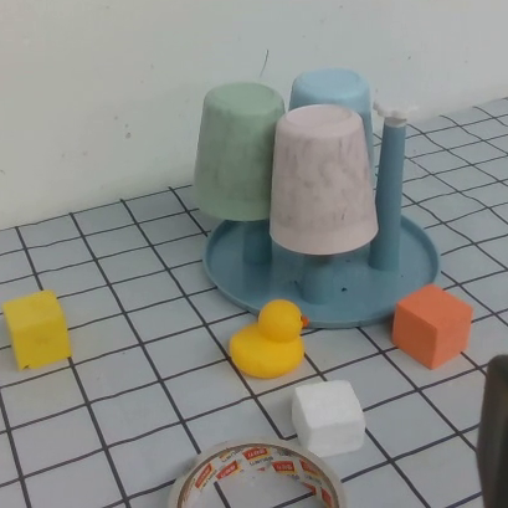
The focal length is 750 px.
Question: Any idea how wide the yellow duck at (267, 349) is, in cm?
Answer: 5.3cm.

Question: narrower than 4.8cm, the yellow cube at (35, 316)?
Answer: Yes.

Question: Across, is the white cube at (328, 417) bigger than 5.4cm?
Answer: No.

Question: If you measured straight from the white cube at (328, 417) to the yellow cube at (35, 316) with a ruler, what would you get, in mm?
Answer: 207mm.

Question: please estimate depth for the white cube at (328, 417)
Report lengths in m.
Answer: 0.425m.

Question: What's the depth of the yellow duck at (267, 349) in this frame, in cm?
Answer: 49.3cm.

